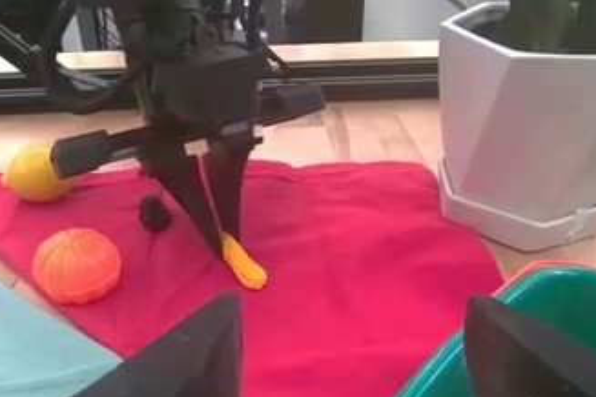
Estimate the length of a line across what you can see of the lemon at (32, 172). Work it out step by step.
Physical span ≈ 4.4 cm
Endpoints: (16, 156), (57, 197)
Span in pixels = √((57 - 16)² + (197 - 156)²) = 58 px
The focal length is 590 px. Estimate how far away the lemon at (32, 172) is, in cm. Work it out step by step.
Depth = focal length × physical span / span in pixels = 590 × 4.4 / 58 = 44.8 cm
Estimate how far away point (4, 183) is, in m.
0.458
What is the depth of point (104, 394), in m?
0.069
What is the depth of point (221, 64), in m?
0.335
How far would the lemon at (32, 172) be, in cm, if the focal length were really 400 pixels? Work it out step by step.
Depth = focal length × physical span / span in pixels = 400 × 4.4 / 58 = 30.3 cm
